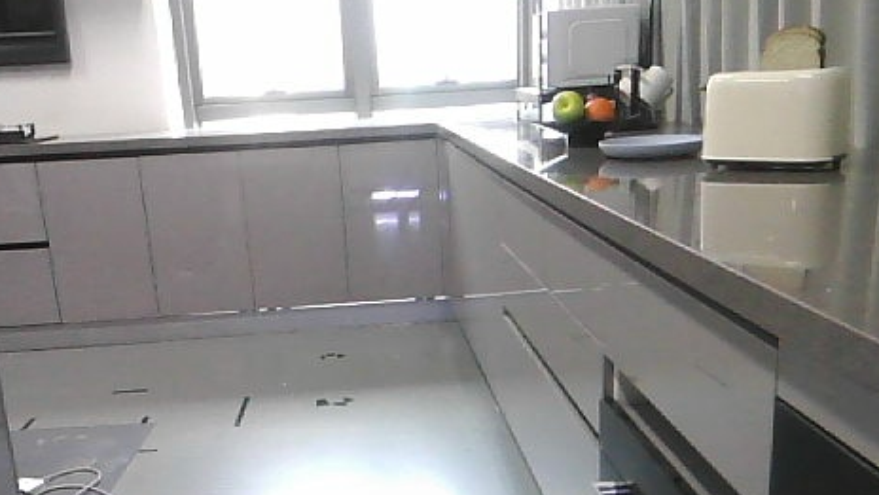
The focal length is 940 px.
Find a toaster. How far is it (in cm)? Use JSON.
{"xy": [779, 118], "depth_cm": 152.7}
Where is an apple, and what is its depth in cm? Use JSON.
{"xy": [569, 105], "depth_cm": 222.7}
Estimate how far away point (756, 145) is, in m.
1.567
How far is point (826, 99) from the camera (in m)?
1.476
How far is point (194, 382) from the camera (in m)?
3.378
